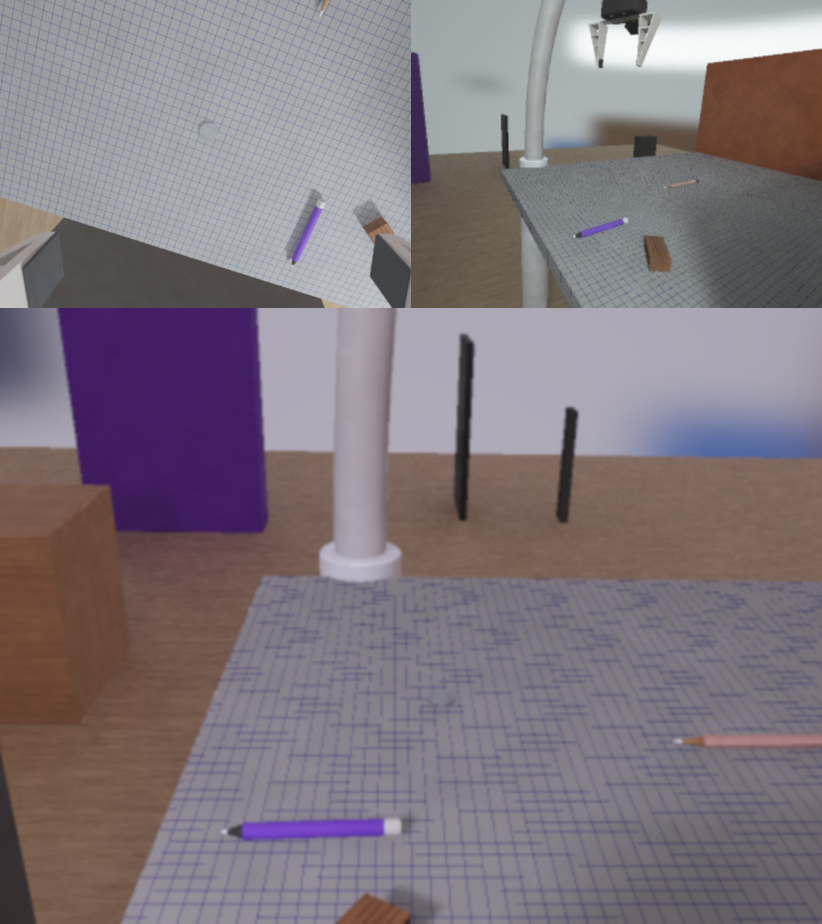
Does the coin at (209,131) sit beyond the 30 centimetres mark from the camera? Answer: yes
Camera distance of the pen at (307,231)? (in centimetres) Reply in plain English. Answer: Roughly 43.3 centimetres from the viewpoint.
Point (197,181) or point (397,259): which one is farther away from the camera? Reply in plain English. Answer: The more distant is point (197,181).
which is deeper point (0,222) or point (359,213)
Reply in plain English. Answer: Point (0,222) is the farther one.
